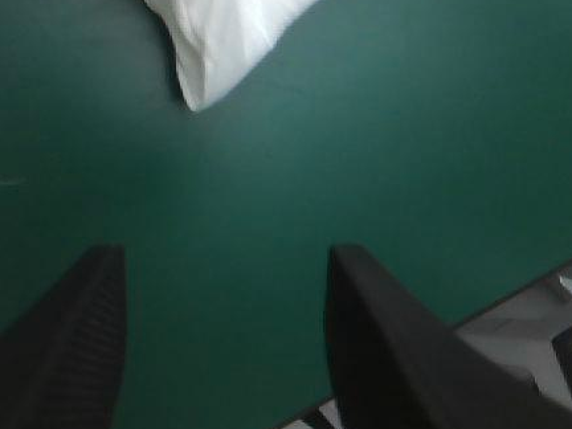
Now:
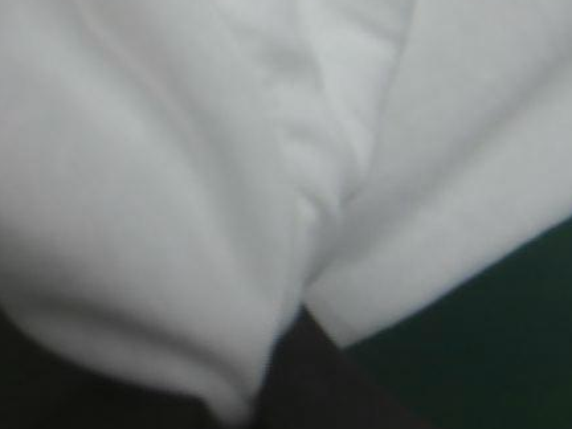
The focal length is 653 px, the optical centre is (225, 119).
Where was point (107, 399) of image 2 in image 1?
on the gripper
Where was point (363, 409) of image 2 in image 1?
on the gripper
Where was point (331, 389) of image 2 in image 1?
on the gripper
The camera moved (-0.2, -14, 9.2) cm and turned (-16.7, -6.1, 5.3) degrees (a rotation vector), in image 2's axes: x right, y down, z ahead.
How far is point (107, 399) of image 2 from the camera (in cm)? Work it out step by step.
Match in image 1: it moves with the camera, so can't triangulate
Estimated depth ~ 7.1 cm
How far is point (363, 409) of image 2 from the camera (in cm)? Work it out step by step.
Match in image 1: it moves with the camera, so can't triangulate
Estimated depth ~ 6.9 cm
